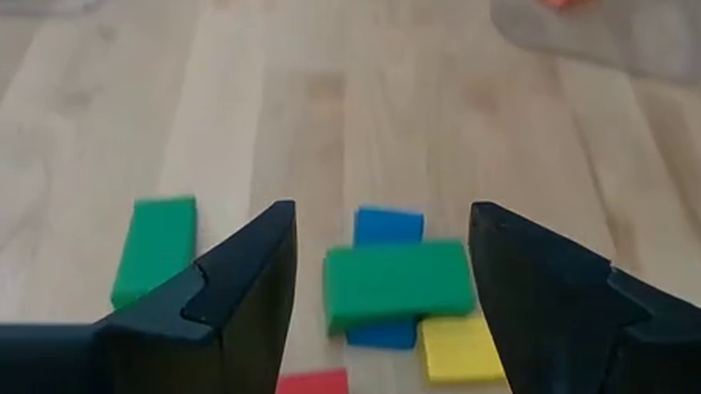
[request] How far in front of the tool tip does the yellow block seen at 454,339 sit along the approach axis, ignoring sideways offset? Use a full sentence.
[reply] Along where the gripper points, the separation between its tips and the yellow block seen at 454,339 is 7.2 centimeters.
[request] Give the depth of the longer green block seen at 389,281 relative to the camera. Use a full sentence.
[reply] The distance between the camera and the longer green block seen at 389,281 comes out to 20.5 centimeters.
[request] Sideways and up-down adjustment to point the claw at the longer green block seen at 389,281? Use a full sentence.
[reply] Lining the jaws up with the longer green block seen at 389,281 requires a translation of 1.1 centimeters to the right and 6.7 centimeters down.
